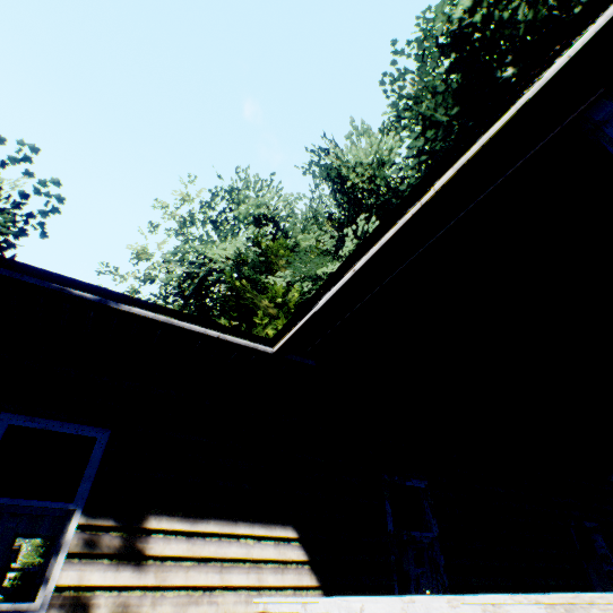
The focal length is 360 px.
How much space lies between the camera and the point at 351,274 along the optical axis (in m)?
3.36

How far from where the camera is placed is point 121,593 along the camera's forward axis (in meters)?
3.68

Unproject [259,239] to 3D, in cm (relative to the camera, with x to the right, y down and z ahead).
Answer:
(-237, -356, 1860)

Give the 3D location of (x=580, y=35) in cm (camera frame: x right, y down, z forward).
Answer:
(152, -150, 186)

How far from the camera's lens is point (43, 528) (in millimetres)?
11172

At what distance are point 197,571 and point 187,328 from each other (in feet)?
8.46

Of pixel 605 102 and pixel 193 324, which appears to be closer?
pixel 605 102

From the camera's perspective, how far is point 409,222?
2.84 m

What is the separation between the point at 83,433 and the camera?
4.17m

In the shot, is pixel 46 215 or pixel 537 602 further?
pixel 46 215

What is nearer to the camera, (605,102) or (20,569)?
(605,102)

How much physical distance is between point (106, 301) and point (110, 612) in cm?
289

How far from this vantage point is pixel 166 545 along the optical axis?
4.03 m

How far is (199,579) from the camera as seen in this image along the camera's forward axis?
4.02 m

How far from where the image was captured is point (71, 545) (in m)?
3.67

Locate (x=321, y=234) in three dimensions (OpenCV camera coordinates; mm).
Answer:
(884, -4032, 19635)

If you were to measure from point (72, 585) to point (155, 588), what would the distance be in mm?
737

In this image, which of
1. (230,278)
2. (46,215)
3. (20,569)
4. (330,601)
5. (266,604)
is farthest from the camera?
(46,215)

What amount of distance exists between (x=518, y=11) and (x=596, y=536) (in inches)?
455

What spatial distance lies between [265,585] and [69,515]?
2.23 m

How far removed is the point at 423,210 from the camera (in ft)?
9.01

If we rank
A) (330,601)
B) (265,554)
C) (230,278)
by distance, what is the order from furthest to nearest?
(230,278) → (265,554) → (330,601)

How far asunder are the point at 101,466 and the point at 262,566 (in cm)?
216
